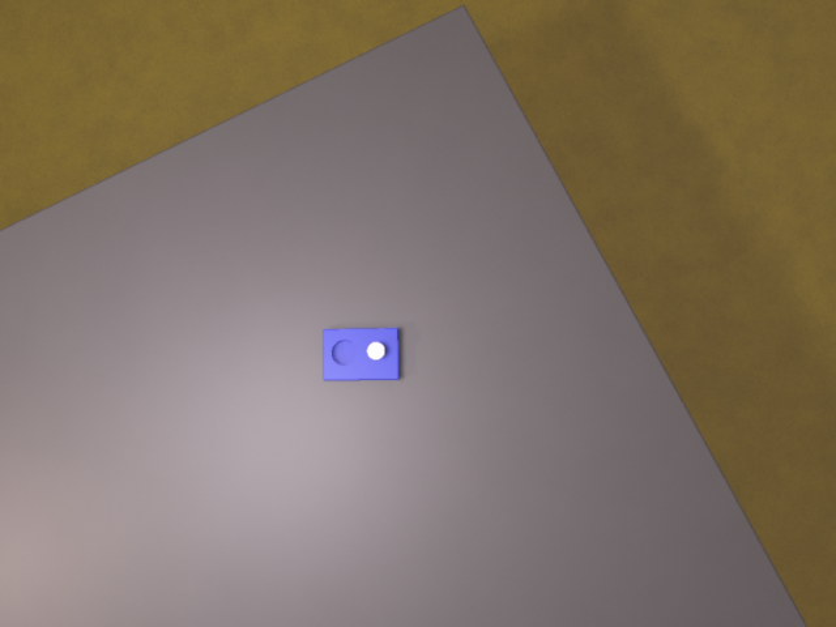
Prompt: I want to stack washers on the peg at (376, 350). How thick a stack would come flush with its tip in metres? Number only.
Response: 0.01

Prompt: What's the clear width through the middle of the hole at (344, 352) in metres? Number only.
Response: 0.02

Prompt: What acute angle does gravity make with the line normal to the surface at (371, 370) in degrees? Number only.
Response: 0

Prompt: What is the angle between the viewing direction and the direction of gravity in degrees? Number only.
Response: 8

